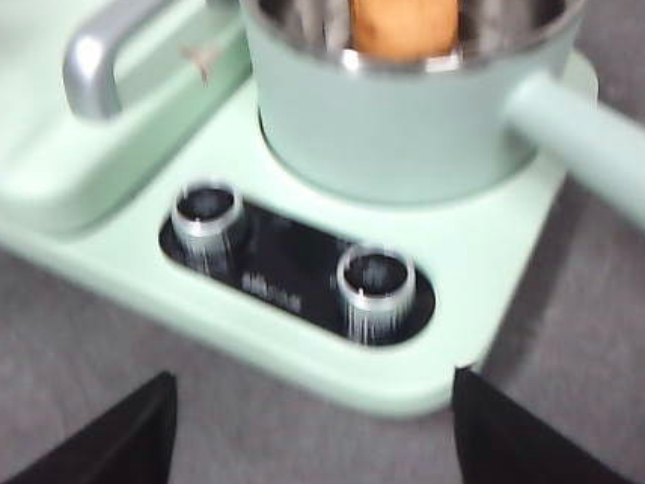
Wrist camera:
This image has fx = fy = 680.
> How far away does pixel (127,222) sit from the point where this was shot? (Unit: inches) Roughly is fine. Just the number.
13
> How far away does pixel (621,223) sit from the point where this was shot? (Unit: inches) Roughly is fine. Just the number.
15
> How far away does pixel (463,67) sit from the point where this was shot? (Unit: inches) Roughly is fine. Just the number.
10
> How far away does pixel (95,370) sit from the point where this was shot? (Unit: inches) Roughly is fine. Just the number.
13
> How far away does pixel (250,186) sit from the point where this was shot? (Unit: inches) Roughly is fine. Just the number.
13
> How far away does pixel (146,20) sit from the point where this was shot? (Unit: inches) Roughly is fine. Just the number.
13
